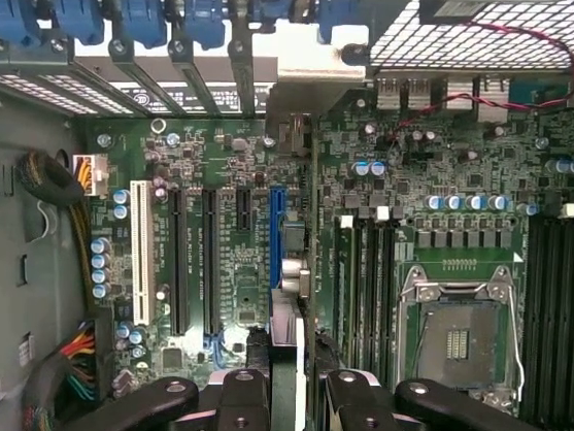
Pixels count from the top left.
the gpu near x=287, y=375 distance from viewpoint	0.128 m
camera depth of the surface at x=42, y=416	0.182 m
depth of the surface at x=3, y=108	0.171 m
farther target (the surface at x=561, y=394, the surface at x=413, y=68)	the surface at x=561, y=394
